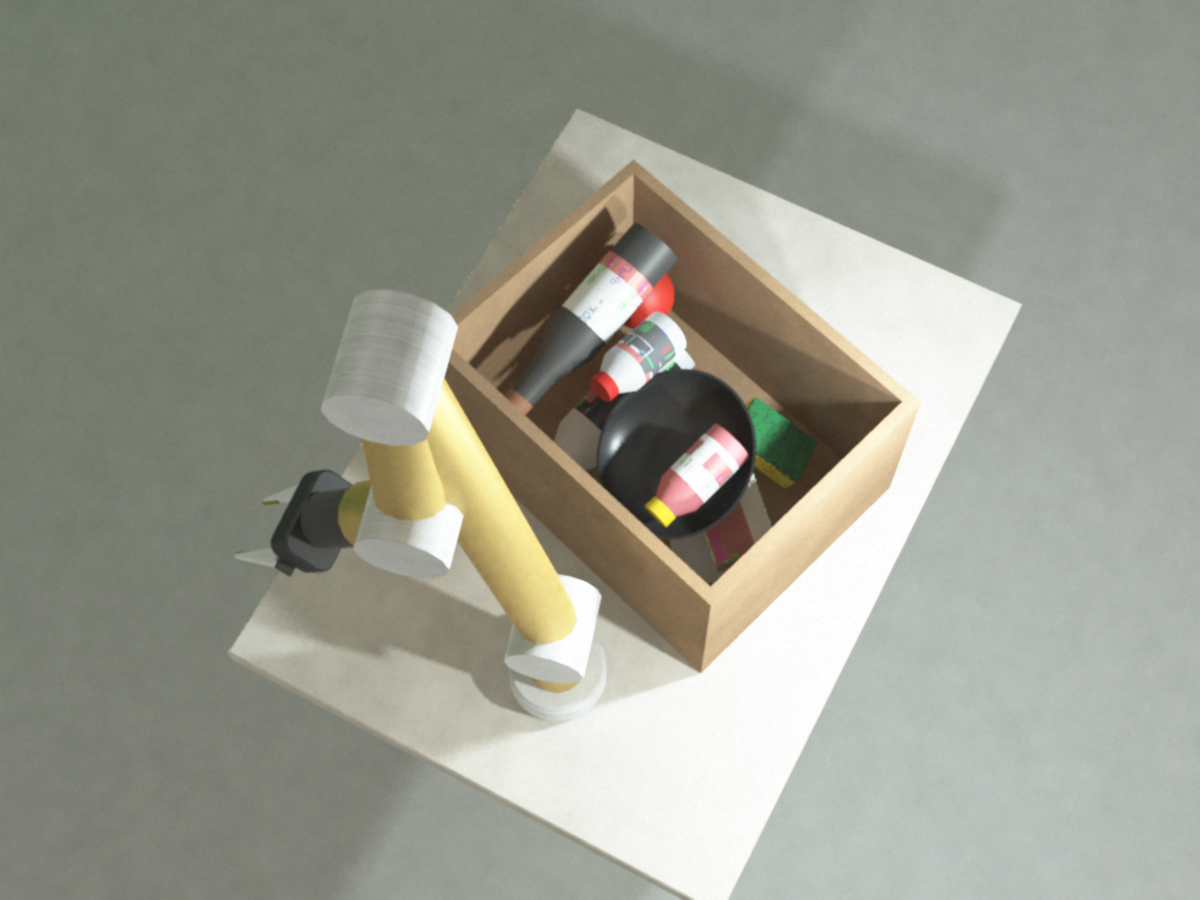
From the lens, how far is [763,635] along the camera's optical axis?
1.895 metres

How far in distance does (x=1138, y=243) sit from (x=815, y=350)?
4.739 ft

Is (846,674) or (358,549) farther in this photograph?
(846,674)

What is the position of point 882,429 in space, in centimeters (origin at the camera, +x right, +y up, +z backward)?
(27.7, 2.0, -175.0)

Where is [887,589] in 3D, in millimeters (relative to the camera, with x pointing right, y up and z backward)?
(454, -220, -2817)

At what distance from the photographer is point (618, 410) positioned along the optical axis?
186.4 centimetres

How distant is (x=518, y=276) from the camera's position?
6.010ft

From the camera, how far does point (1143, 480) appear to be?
288.9cm

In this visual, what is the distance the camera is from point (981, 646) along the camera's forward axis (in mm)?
2778

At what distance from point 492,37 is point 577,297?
155.2 cm

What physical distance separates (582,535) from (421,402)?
64.1 centimetres

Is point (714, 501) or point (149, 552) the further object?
point (149, 552)

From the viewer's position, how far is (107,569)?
2.843 metres

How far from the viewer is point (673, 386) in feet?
6.088

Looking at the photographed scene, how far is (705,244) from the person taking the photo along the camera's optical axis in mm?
1858

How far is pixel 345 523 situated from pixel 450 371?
0.379m

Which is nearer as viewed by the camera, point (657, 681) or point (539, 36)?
point (657, 681)
